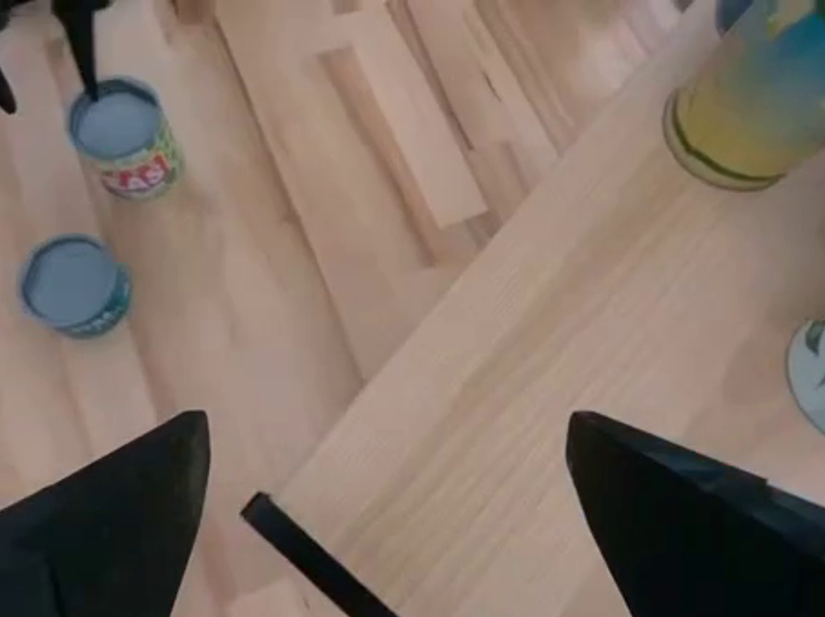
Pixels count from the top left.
The remaining forward travel before the fingers are even with the tall can at (813, 62) is 13.9 cm.
Relative to where the gripper currently aims, the tall can at (813, 62) lies 16.2 cm right and 7.3 cm up.
